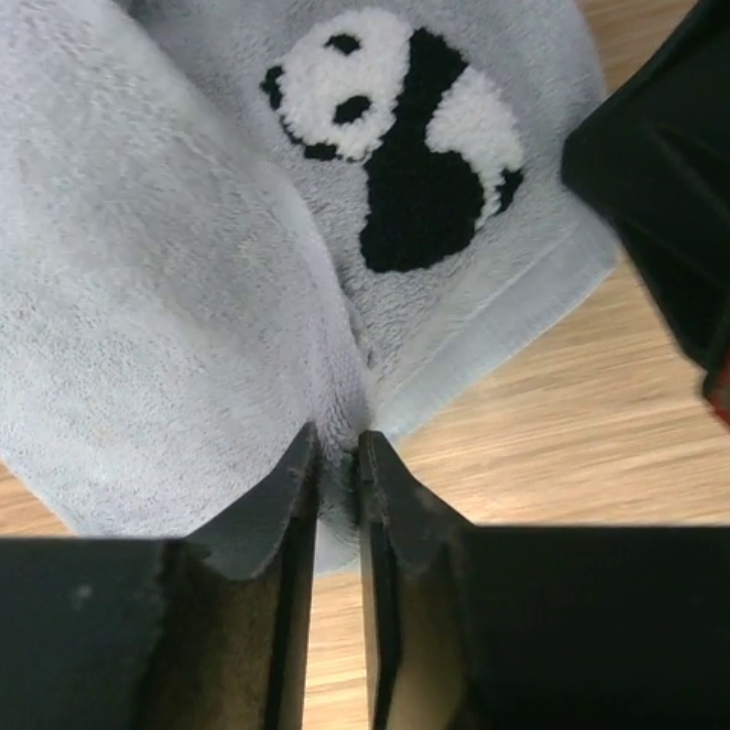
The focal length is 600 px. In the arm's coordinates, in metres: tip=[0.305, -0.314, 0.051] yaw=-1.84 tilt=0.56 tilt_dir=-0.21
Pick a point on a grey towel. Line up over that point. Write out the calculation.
Grey towel: pixel (98, 274)
Where the gripper would land: (345, 411)
Offset right in the image ≈ -0.070 m
Offset up in the image ≈ 0.037 m
Image right, in the arm's axes = (cos(yaw), sin(yaw)) = (cos(-1.84), sin(-1.84)) = (-0.266, -0.964)
Image up, in the arm's axes = (-sin(yaw), cos(yaw)) = (0.964, -0.266)
Move = offset right * image right + offset up * image up = -0.070 * (-0.266, -0.964) + 0.037 * (0.964, -0.266) = (0.054, 0.058) m
New position = tip + move = (0.305, -0.314) + (0.054, 0.058) = (0.359, -0.256) m
Length of the move = sqrt(0.054^2 + 0.058^2) = 0.079 m
Already lined up (within 0.02 m)? 0.079 >= 0.02, so no
